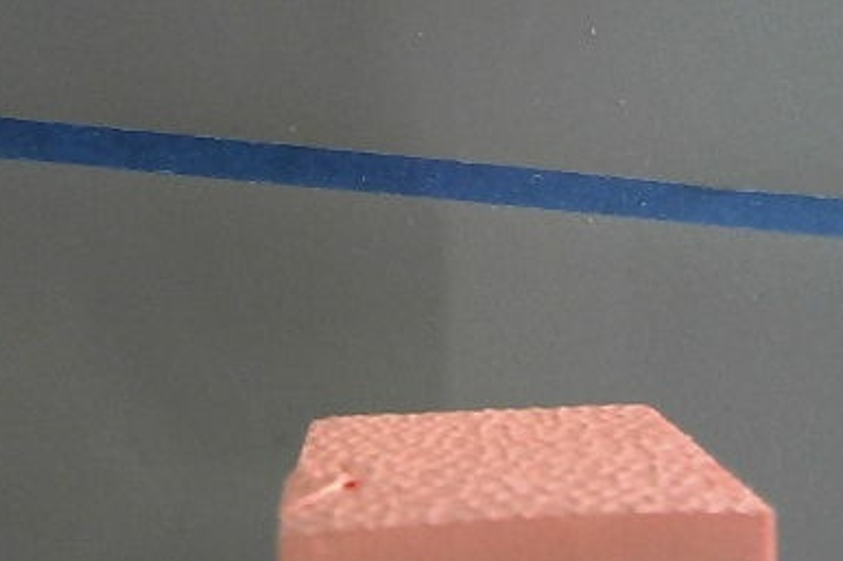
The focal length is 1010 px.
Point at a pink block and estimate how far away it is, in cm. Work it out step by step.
Pixel: (566, 531)
Edge pixels: (280, 533), (774, 533)
Span in the image = 774 - 280 = 494 px
True span ≈ 5.9 cm
Distance from the camera = focal length * true span / span in the image = 1010 * 5.9 / 494 = 12.1 cm
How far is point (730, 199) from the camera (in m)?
0.258
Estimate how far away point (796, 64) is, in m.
0.262
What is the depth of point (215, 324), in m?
0.248
